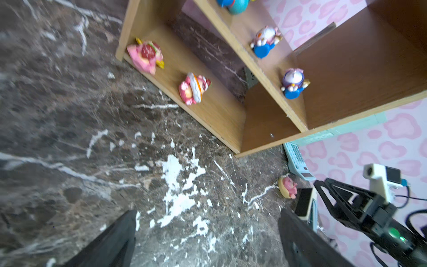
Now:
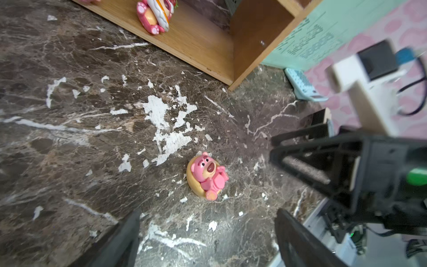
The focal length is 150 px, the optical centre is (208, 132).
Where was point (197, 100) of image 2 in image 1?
[207, 163]
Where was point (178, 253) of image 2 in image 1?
out of view
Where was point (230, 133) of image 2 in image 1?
[228, 200]
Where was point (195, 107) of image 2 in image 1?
[203, 171]
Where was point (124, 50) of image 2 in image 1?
[159, 110]
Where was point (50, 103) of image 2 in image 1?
[89, 153]
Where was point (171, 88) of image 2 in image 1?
[188, 149]
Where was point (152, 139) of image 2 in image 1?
[162, 199]
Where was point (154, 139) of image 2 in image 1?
[164, 199]
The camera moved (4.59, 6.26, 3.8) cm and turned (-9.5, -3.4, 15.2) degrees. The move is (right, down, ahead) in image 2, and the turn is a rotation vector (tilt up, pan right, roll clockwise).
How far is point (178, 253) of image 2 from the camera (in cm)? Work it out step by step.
Match in image 1: out of view, so can't triangulate
Depth ≈ 18.5 cm
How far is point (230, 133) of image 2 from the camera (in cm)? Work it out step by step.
Match in image 1: (228, 200)
Lens distortion: small, but non-square pixels can throw off triangulation
Depth ≈ 29.6 cm
